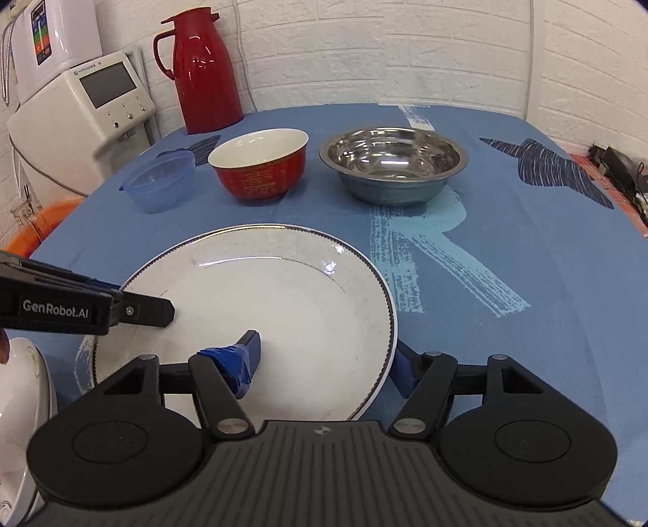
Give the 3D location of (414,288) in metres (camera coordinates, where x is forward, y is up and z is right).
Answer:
(0.209, -0.017, 0.065)

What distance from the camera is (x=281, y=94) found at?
2.089ft

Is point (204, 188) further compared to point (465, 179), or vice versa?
point (204, 188)

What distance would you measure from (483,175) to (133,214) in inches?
17.89

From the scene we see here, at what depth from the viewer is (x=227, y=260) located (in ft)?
0.633

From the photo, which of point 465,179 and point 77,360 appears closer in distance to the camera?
point 77,360

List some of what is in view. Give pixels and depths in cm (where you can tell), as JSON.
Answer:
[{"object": "white appliance", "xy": [80, 114]}, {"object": "steel bowl", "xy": [393, 162], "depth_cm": 31.5}, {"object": "red bowl", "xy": [258, 168], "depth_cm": 26.5}, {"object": "red jug", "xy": [206, 69], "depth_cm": 51.2}, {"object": "small clear blue bowl", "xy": [159, 180]}]

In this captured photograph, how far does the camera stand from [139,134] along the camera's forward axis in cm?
67.6

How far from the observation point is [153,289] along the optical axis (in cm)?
17.0

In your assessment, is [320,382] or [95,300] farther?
[320,382]

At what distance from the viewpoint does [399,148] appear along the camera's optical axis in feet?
1.028

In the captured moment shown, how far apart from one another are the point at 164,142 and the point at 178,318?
61.6cm

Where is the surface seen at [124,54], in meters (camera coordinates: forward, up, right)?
(0.527, 0.561, -0.532)

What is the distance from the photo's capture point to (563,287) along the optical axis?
0.616 feet

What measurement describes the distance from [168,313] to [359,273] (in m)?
0.112

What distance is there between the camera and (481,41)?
1.528ft

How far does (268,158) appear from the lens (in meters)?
0.347

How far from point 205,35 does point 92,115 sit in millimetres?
304
